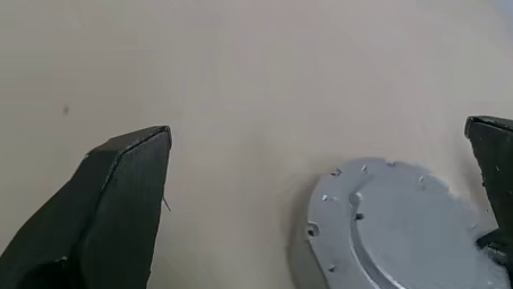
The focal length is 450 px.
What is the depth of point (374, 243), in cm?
17.4
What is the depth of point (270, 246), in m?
0.18
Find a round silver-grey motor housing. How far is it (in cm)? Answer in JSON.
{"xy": [387, 261], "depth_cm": 17.0}
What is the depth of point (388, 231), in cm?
18.1
